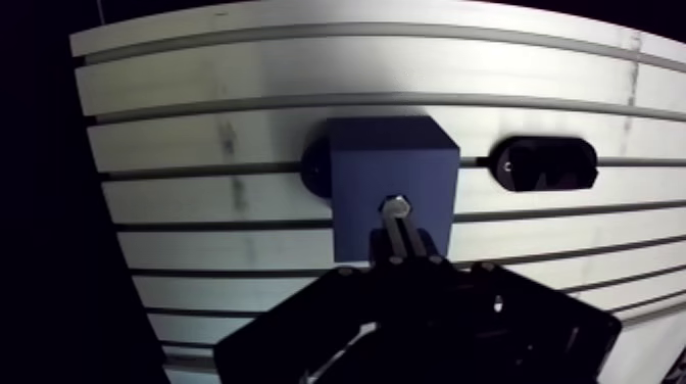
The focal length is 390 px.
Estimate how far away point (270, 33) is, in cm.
25.4
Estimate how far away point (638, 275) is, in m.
0.362
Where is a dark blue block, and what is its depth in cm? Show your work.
Location: (394, 152)
Edges: (333, 190), (455, 183)
Size in pixels = √((455 − 333)² + (190 − 183)²) = 122 px
Actual size ≈ 7.2 cm
Distance from the camera = focal length × actual size / size in pixels = 390 × 7.2 / 122 = 23.0 cm
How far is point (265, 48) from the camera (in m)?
0.253
